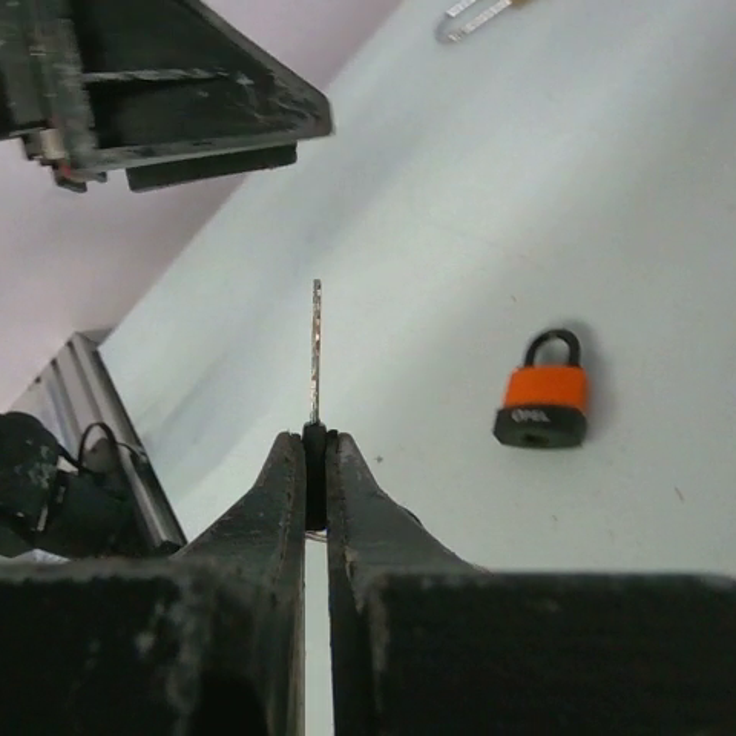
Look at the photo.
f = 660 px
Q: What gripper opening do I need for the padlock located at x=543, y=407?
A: The real-world width of the padlock located at x=543, y=407 is close to 1.6in.
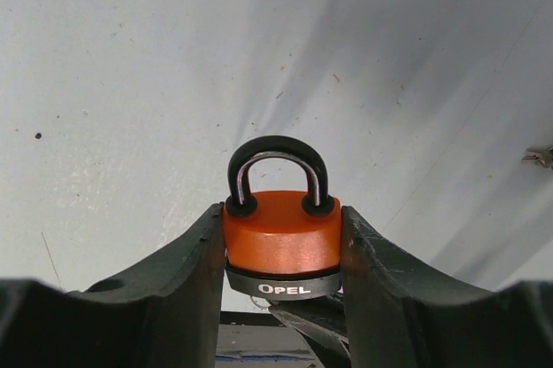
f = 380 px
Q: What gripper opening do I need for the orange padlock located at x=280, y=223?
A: The real-world width of the orange padlock located at x=280, y=223 is close to 1.6in.
